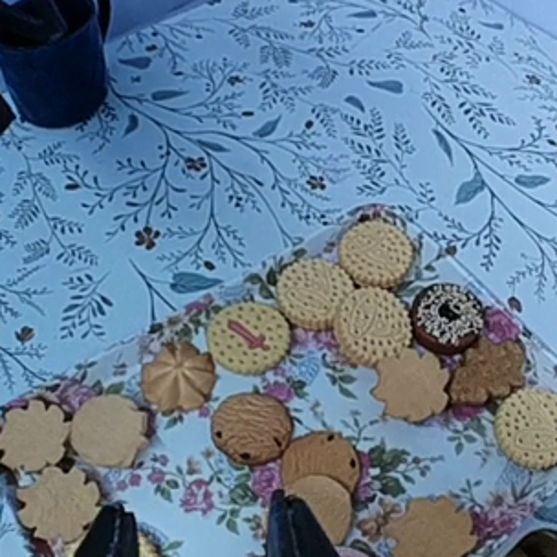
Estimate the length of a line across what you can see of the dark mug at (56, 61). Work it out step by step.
Physical size ≈ 8.3 cm
Endpoints: (5, 81), (103, 44)
Size in pixels = √((103 − 5)² + (81 − 44)²) = 105 px
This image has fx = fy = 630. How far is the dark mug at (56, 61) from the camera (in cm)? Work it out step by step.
Depth = focal length × physical size / size in pixels = 630 × 8.3 / 105 = 49.8 cm
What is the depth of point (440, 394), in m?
0.306
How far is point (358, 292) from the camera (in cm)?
35.0
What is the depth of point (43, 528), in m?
0.277
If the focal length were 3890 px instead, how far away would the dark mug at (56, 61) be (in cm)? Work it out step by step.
Depth = focal length × physical size / size in pixels = 3890 × 8.3 / 105 = 307.5 cm
